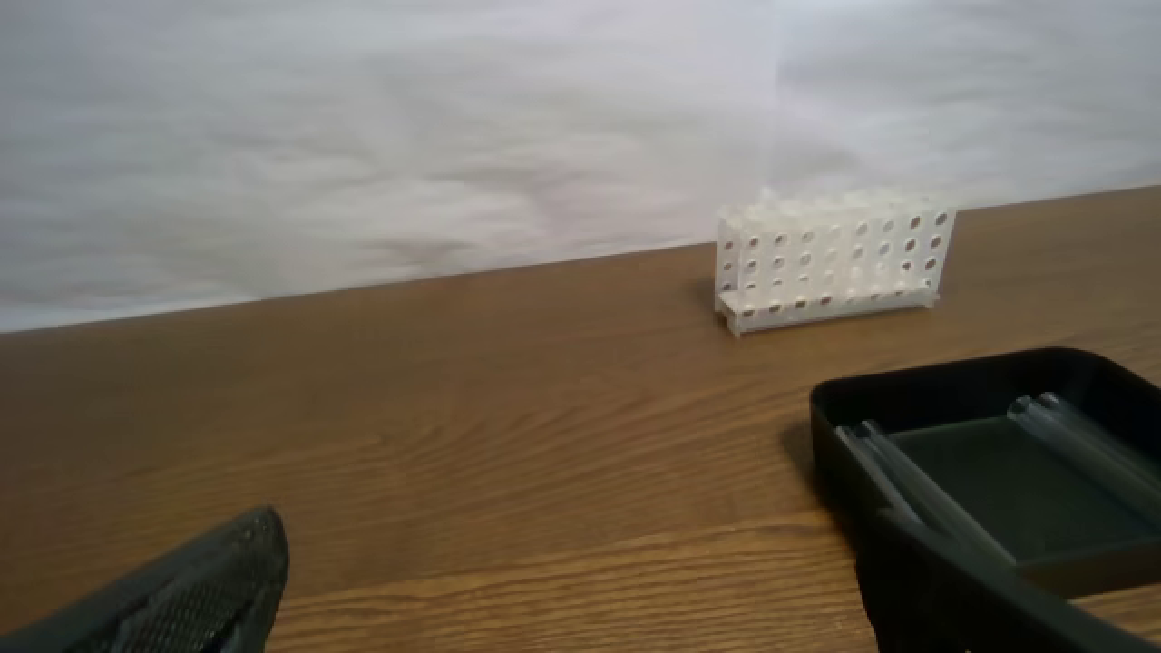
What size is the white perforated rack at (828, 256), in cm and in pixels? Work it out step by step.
True span ≈ 18.9 cm
Edge pixels: (717, 272), (949, 239)
Span in pixels = √((949 - 717)² + (272 - 239)²) = 234 px
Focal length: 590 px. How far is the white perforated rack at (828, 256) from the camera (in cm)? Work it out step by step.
Distance = focal length · true span / span in pixels = 590 · 18.9 / 234 = 47.7 cm
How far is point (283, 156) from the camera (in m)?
0.549
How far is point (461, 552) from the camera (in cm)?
30.9
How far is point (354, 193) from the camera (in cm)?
57.5
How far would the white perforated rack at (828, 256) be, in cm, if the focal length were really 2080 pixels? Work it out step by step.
Distance = focal length · true span / span in pixels = 2080 · 18.9 / 234 = 168.0 cm
